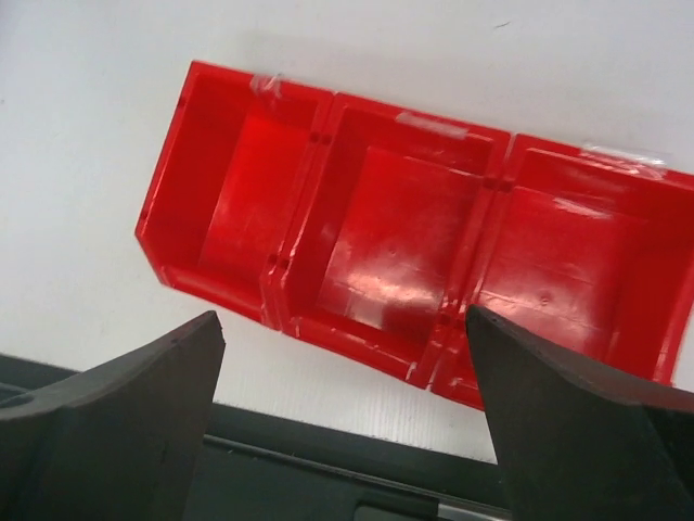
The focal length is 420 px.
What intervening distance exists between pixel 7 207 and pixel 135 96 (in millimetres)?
189

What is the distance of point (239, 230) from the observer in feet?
1.251

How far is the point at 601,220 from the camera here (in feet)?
1.009

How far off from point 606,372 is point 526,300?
244mm

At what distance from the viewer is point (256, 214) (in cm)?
37.8

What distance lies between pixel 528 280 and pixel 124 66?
438 millimetres

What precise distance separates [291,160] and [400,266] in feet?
0.445

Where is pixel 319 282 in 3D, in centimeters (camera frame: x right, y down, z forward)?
(-2.4, 1.3, 34.6)

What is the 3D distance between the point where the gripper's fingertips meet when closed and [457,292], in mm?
131

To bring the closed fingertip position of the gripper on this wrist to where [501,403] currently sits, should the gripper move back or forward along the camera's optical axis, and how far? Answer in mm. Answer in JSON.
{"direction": "back", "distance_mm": 33}

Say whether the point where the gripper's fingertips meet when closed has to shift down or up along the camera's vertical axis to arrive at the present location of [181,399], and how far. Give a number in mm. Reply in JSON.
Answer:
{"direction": "down", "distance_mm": 17}

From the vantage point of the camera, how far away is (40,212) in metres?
0.439

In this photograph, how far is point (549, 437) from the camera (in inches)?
3.51

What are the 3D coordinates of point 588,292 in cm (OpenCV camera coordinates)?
(17.5, 1.9, 30.7)

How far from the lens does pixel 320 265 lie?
1.108 feet

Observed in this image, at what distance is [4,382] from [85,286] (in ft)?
0.460

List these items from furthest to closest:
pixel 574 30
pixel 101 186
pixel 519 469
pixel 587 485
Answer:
pixel 101 186 > pixel 574 30 > pixel 519 469 > pixel 587 485

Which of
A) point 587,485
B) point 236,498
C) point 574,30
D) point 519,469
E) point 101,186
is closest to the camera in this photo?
point 587,485

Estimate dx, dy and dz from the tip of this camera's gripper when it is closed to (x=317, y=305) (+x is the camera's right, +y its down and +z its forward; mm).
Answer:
(-25, 15, 206)

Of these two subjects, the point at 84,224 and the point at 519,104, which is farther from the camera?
the point at 84,224

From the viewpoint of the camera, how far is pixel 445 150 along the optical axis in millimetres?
297

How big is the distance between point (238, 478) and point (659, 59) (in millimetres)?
475

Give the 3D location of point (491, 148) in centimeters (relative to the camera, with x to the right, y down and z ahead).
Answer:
(8.9, -7.3, 26.1)

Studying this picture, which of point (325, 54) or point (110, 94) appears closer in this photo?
point (325, 54)

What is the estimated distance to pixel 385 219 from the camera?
0.346 m

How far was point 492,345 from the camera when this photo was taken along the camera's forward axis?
123mm

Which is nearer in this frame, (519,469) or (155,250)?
(519,469)
